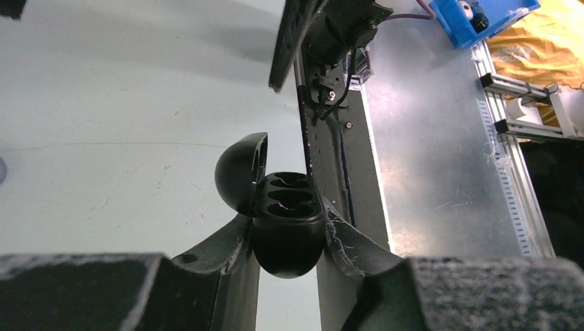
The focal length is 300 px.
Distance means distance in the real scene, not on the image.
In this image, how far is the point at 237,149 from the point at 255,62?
1.202 feet

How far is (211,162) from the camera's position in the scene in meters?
0.37

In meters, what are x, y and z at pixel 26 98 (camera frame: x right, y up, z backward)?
(-0.275, 0.069, -0.302)

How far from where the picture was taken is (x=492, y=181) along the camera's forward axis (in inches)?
24.00

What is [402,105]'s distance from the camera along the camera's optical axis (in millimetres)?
554

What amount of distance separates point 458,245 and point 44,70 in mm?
634

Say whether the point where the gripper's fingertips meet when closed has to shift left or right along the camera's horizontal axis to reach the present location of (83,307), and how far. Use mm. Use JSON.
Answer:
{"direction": "left", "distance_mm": 20}

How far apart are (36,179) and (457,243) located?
1.945 feet

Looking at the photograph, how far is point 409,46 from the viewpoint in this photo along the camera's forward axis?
2.036ft

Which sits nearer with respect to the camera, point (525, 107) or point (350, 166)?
point (350, 166)

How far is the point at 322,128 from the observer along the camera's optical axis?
45.5 centimetres

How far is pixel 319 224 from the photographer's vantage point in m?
0.09

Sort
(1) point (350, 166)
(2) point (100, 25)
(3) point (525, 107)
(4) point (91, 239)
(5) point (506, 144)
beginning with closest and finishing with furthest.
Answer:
(4) point (91, 239), (2) point (100, 25), (1) point (350, 166), (5) point (506, 144), (3) point (525, 107)

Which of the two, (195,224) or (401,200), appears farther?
(401,200)

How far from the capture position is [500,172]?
2.076 feet

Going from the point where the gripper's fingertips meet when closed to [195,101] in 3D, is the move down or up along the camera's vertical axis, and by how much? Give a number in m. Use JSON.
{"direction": "up", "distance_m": 0.102}

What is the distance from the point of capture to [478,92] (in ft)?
2.26

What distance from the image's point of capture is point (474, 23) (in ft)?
2.34

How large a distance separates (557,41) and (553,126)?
0.40 m

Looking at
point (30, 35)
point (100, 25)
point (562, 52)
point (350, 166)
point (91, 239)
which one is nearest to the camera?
point (91, 239)

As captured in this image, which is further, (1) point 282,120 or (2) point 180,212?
(1) point 282,120

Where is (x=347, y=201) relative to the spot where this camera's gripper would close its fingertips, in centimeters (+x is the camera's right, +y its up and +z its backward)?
(8.0, -3.2, -28.6)

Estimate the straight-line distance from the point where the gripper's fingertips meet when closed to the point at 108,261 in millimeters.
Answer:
118

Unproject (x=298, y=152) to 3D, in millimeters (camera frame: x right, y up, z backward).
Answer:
(6, 19, -427)

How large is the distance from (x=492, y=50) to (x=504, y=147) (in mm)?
604

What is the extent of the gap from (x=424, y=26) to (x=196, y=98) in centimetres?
56.1

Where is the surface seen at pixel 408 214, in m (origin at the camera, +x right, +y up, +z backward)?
(0.184, -0.079, -0.479)
